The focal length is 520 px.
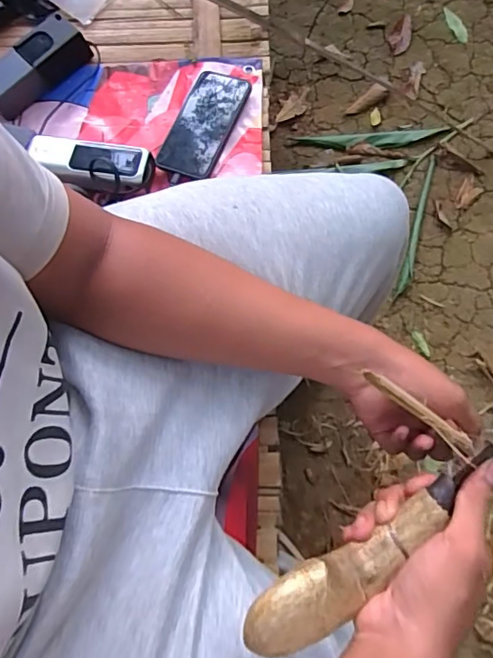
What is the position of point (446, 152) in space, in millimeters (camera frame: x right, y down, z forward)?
(449, -395, 1099)

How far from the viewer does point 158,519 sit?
437 mm

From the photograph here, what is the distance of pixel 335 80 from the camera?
1164mm

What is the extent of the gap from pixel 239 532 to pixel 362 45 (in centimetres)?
113.4

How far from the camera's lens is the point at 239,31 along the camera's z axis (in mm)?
683

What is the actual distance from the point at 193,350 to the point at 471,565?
23.1 cm

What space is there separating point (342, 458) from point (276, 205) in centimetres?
63.4

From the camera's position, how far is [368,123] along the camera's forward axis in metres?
1.13

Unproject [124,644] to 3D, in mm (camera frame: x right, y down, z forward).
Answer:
(-83, 206, 412)

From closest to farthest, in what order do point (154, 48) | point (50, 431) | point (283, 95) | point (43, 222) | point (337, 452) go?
point (43, 222) → point (50, 431) → point (154, 48) → point (337, 452) → point (283, 95)

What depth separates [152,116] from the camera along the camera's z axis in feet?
2.17

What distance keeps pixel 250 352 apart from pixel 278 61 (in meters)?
1.02

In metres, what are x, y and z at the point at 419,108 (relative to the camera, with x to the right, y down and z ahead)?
(0.406, -0.515, 1.126)

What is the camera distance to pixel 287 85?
3.837 ft

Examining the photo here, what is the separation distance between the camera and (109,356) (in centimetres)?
42.4

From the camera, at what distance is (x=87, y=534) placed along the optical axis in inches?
15.62

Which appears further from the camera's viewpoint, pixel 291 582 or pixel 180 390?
pixel 180 390

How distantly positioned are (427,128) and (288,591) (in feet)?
3.42

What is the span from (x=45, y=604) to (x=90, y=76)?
618mm

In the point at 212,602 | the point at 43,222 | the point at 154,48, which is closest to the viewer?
the point at 43,222

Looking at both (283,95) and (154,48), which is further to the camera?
(283,95)

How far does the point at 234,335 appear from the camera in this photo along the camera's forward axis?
41.7 cm

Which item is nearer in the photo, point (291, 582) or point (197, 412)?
point (291, 582)
